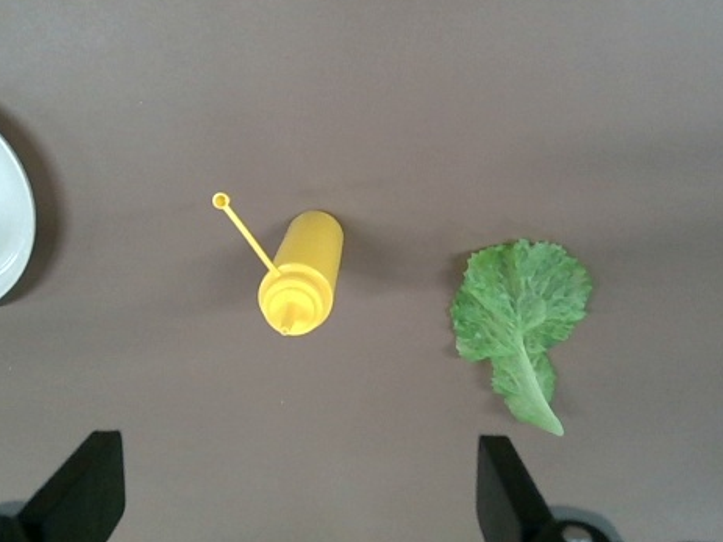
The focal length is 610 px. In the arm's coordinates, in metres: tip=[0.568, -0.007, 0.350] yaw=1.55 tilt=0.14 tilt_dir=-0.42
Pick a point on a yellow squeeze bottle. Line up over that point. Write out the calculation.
Yellow squeeze bottle: pixel (299, 285)
Going straight down, the gripper lands at: (351, 199)
Error right in the image ≈ -0.026 m
Error up in the image ≈ -0.025 m
Image right, in the arm's axes = (cos(yaw), sin(yaw)) = (cos(1.55), sin(1.55)) = (0.021, 1.000)
Image up, in the arm's axes = (-sin(yaw), cos(yaw)) = (-1.000, 0.021)
Move = error right × image right + error up × image up = -0.026 × (0.021, 1.000) + (-0.025) × (-1.000, 0.021) = (0.024, -0.027) m
New position = tip + move = (0.568, -0.007) + (0.024, -0.027) = (0.592, -0.034) m
Distance to move = √(0.024² + (-0.027)²) = 0.036 m
Lined up before the move (within 0.02 m)? 0.036 ≥ 0.02, so no
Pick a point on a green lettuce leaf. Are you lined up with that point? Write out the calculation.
Green lettuce leaf: pixel (523, 292)
Going straight down, the gripper lands at: (351, 199)
Error right in the image ≈ 0.142 m
Error up in the image ≈ -0.075 m
Image right, in the arm's axes = (cos(yaw), sin(yaw)) = (cos(1.55), sin(1.55)) = (0.021, 1.000)
Image up, in the arm's axes = (-sin(yaw), cos(yaw)) = (-1.000, 0.021)
Move = error right × image right + error up × image up = 0.142 × (0.021, 1.000) + (-0.075) × (-1.000, 0.021) = (0.078, 0.140) m
New position = tip + move = (0.568, -0.007) + (0.078, 0.140) = (0.646, 0.133) m
Distance to move = √(0.078² + 0.140²) = 0.160 m
Lined up (within 0.02 m)? 0.160 ≥ 0.02, so no
